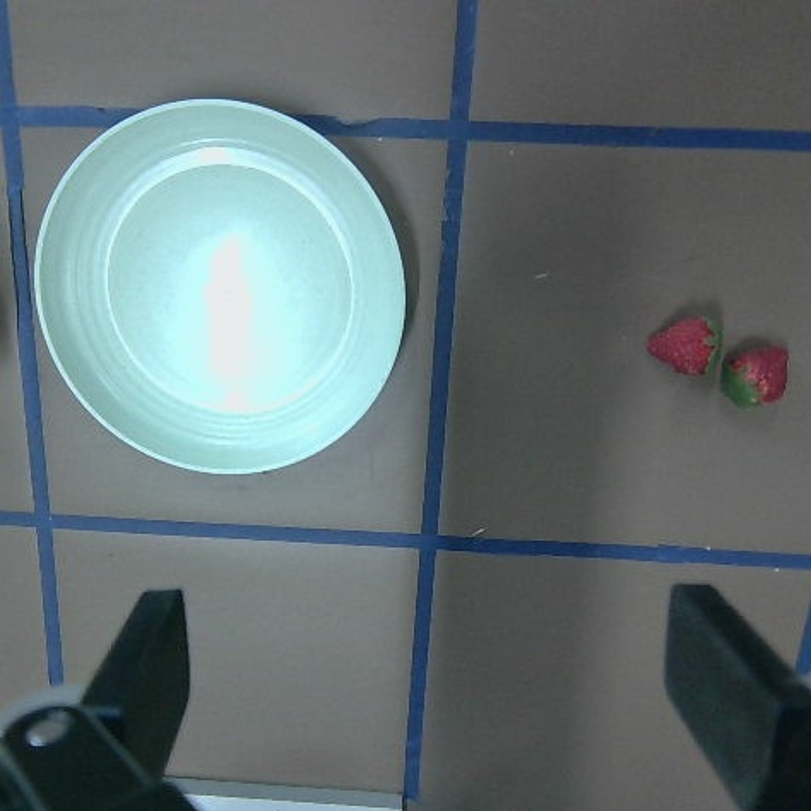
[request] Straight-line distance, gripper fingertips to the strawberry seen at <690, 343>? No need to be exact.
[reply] 31cm
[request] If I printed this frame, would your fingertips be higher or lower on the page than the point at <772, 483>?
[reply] Lower
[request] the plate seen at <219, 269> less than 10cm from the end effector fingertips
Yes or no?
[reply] No
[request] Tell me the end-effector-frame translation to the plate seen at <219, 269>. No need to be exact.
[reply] 10cm left / 5cm up / 29cm forward
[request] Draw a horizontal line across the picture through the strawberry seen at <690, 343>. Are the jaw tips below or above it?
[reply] Below
